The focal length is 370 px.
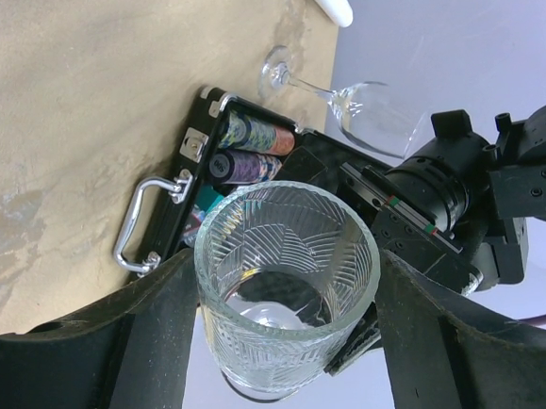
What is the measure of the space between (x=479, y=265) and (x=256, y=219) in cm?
19.9

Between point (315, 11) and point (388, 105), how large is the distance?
0.180 metres

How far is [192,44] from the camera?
1.107 feet

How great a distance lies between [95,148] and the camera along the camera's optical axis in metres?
0.301

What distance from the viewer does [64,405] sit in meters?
0.063

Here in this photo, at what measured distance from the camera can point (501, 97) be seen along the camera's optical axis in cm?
56.6

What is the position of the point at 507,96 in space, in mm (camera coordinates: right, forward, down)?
(366, 559, -168)

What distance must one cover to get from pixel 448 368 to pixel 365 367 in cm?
64.3

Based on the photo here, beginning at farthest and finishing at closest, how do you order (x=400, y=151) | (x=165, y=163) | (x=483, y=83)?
(x=483, y=83)
(x=400, y=151)
(x=165, y=163)

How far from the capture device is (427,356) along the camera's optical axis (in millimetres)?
89

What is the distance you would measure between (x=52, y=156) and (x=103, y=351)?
244 millimetres

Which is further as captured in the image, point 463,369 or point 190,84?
point 190,84

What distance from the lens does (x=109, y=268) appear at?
15.19 inches

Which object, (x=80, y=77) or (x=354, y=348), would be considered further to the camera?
(x=80, y=77)

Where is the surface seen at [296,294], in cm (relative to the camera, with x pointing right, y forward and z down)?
(1.1, 17.2, 4.2)

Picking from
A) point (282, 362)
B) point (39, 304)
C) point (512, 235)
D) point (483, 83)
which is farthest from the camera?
point (483, 83)

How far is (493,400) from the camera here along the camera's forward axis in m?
0.061

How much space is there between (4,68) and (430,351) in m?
0.260

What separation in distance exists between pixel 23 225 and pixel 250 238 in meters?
0.209

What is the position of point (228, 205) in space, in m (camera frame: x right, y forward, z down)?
(-0.017, 0.145, 0.001)

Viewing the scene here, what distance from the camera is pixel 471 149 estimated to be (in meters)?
0.254

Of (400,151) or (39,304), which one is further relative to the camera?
(400,151)

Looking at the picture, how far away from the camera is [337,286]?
158mm
